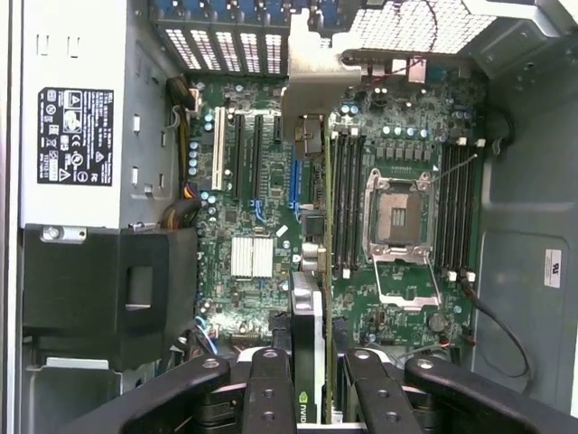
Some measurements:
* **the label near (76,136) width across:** 5 cm.
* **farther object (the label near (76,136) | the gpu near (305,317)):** The label.
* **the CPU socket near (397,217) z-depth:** 39 cm.
